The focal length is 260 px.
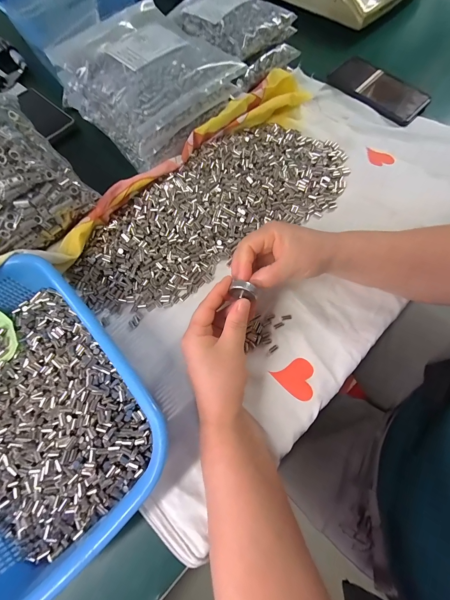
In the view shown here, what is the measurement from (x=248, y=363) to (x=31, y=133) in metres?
0.384

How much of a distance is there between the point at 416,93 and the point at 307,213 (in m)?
0.305

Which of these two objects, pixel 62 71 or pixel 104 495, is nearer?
pixel 104 495

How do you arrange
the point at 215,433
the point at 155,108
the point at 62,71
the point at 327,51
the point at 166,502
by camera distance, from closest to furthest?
the point at 215,433
the point at 166,502
the point at 155,108
the point at 62,71
the point at 327,51

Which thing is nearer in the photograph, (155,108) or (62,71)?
(155,108)

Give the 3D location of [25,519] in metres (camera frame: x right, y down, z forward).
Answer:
(-0.179, 0.197, 0.239)

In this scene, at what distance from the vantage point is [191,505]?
0.255m

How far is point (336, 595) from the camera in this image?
0.334m

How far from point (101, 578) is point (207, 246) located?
0.354 m

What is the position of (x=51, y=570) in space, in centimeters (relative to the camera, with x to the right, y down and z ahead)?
(-14.1, 21.9, 21.6)

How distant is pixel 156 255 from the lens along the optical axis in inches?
13.80

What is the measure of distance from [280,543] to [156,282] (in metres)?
0.286

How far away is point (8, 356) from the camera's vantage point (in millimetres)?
300

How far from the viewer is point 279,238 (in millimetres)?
263

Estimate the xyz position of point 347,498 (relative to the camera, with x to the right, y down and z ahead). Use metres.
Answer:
(0.165, 0.268, 0.361)

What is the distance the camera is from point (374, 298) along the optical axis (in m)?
0.319

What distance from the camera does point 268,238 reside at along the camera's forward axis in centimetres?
26.3

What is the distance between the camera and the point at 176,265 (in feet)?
1.143

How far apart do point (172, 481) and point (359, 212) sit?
40.4 cm

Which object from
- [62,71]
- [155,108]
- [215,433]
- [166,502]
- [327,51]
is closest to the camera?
[215,433]

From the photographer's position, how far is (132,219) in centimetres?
35.8

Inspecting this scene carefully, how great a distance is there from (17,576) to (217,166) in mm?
499

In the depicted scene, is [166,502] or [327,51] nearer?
[166,502]
